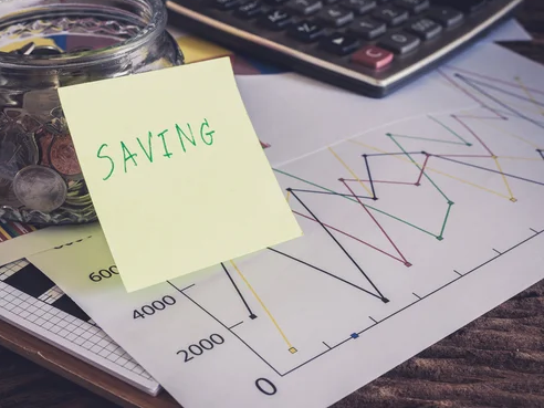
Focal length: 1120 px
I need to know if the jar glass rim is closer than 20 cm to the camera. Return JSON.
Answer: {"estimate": false}
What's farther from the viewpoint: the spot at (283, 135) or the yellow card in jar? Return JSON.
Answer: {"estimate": "spot at (283, 135)"}
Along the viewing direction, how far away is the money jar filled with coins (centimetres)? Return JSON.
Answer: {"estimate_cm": 44.3}
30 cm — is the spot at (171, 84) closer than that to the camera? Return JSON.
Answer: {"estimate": false}
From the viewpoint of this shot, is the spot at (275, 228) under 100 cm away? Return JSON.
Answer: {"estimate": true}
